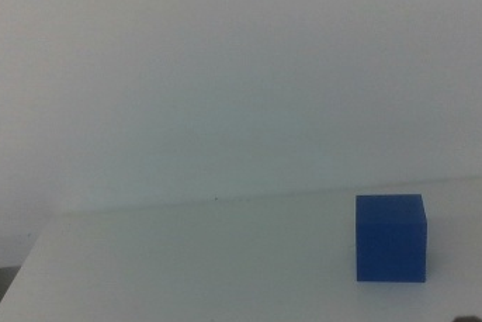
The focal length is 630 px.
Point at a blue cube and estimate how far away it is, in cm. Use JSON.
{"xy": [392, 232], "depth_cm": 46.8}
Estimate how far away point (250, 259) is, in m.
0.547
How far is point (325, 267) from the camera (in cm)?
52.1
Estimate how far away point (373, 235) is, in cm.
47.3
